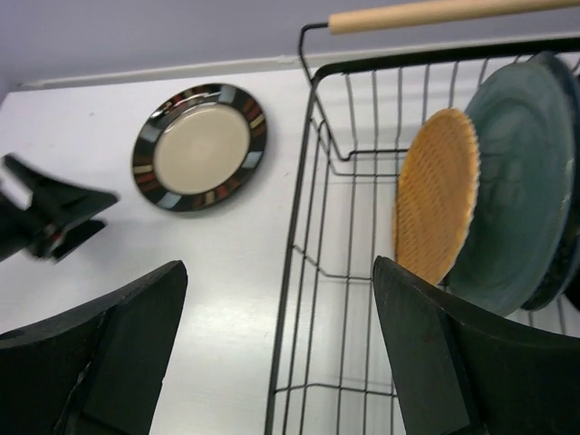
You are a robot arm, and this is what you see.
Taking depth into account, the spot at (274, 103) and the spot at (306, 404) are 42.4 centimetres apart.
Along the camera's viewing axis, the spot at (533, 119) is 26.1 centimetres out.
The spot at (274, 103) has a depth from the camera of 56.2 centimetres.
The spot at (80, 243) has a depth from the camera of 48.2 centimetres.
